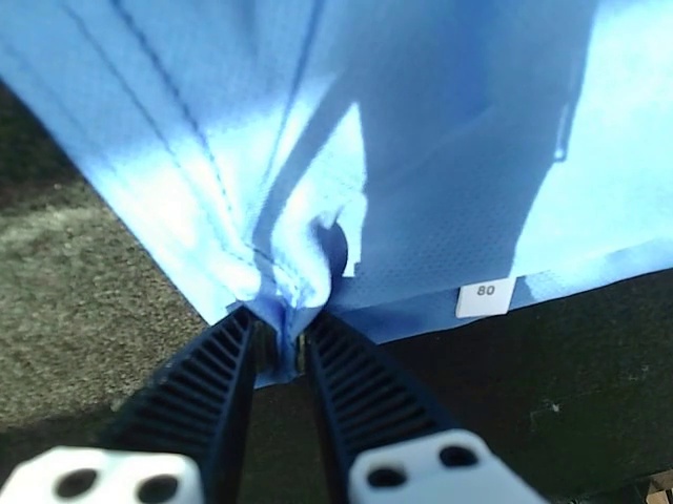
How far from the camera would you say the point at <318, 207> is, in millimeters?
112 mm.
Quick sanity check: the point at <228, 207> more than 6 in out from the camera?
Nope.
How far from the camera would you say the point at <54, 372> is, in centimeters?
13.0 cm.
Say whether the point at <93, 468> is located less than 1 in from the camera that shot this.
Nope.
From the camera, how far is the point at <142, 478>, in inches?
2.8 in.
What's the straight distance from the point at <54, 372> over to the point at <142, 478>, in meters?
0.076 m.
